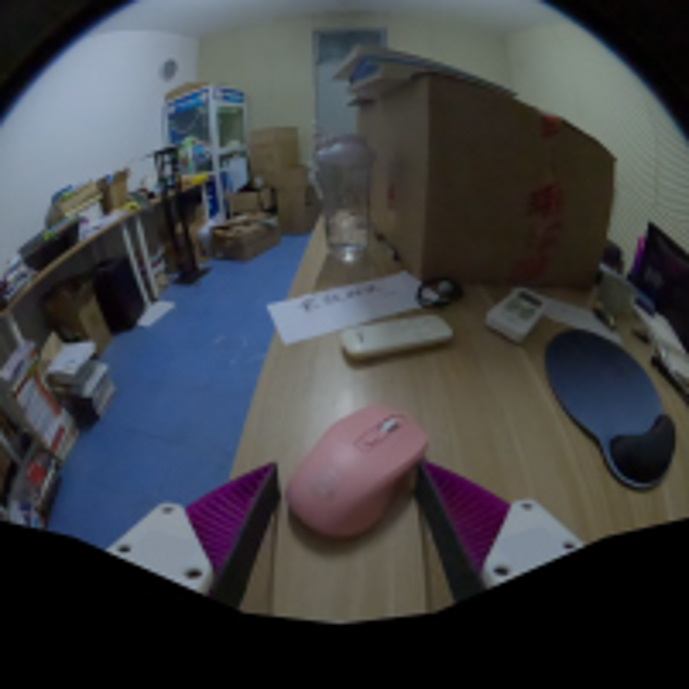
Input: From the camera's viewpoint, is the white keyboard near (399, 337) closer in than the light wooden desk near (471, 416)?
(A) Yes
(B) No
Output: (B) No
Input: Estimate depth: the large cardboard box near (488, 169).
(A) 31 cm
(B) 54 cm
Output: (A) 31 cm
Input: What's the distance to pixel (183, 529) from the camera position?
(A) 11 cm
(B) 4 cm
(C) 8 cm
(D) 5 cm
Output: (C) 8 cm
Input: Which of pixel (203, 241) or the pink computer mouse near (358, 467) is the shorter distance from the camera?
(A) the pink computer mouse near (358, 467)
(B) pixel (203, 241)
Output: (A) the pink computer mouse near (358, 467)
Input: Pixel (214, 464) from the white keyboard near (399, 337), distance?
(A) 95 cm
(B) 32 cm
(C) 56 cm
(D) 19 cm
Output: (A) 95 cm
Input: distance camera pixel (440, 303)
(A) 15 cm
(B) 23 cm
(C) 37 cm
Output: (C) 37 cm
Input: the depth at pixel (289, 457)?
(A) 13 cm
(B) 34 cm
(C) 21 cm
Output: (C) 21 cm
